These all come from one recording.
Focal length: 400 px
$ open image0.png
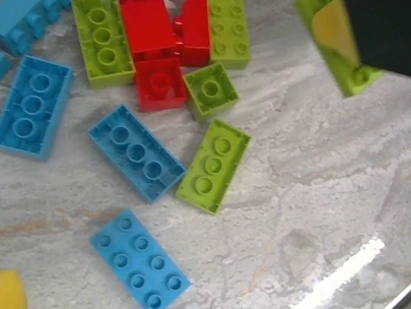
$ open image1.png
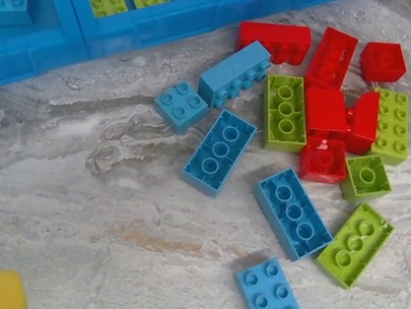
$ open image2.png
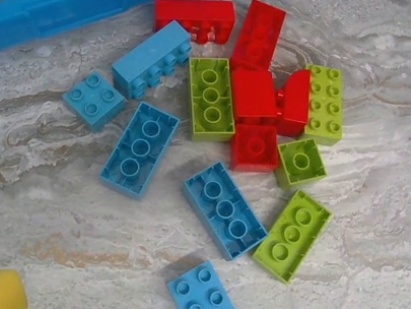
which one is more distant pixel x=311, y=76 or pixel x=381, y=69 pixel x=381, y=69
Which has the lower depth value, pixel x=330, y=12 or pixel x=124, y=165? pixel x=124, y=165
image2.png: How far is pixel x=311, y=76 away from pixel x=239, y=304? 7.1 in
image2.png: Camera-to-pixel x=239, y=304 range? 11.1 in
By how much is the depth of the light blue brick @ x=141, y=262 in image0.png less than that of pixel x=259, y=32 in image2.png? 3.1 in
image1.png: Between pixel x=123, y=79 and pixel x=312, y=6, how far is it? 8.3 in
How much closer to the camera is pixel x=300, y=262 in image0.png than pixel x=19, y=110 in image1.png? 1.8 in
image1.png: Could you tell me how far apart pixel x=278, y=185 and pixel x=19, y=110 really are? 8.8 in
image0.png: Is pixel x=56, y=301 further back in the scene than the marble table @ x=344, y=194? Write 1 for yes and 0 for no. 0
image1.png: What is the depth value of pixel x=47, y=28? 14.3 in
